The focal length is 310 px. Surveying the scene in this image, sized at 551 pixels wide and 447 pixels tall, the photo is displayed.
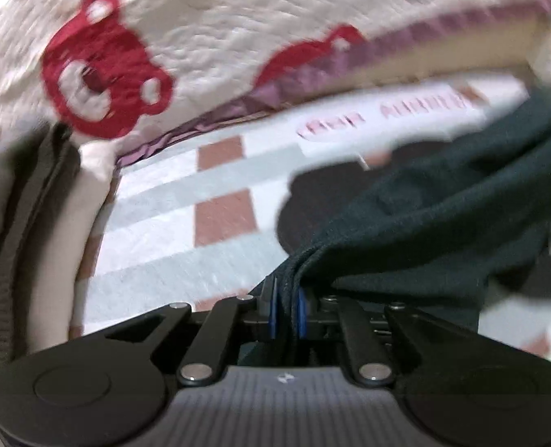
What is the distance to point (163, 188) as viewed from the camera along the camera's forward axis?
38.5 centimetres

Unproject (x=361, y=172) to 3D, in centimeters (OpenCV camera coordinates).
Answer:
(9.4, -5.5, 32.3)

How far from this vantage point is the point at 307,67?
1.377ft

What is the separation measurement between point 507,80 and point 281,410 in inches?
25.98

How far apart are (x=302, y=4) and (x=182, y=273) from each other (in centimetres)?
38.7

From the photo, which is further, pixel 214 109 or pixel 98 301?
pixel 214 109

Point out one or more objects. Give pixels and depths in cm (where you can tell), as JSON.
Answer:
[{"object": "checked white-and-brown mat", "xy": [214, 214], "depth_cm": 32.9}, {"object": "dark blue denim jeans", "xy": [444, 205]}]

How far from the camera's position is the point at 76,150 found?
32.2 cm

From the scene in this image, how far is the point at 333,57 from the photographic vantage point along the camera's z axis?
412 millimetres

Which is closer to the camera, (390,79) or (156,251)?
(156,251)

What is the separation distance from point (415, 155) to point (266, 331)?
30.4 centimetres

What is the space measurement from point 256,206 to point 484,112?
0.368 m

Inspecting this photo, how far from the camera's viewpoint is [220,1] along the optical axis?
335 mm

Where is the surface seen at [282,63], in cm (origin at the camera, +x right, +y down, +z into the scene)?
(0.9, -23.8, 41.2)

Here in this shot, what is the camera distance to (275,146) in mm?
392

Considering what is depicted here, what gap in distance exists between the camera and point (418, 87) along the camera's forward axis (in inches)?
17.21

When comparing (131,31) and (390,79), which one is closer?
(131,31)

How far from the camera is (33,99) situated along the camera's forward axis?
0.362 metres
